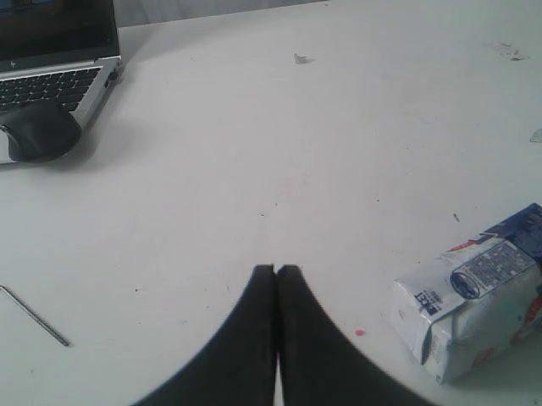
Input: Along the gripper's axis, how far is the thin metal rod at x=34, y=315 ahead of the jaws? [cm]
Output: 13.5cm
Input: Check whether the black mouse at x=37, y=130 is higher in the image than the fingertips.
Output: yep
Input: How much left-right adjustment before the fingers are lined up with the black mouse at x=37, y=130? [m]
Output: left 0.220m
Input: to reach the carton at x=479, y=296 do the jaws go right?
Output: yep
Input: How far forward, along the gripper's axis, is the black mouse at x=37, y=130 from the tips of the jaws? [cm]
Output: 28.7cm
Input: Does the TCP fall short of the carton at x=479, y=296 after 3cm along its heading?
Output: yep
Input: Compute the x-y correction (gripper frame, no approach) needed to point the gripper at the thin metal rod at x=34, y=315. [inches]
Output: left 6.3in and down 4.4in
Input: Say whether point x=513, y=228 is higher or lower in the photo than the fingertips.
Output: higher
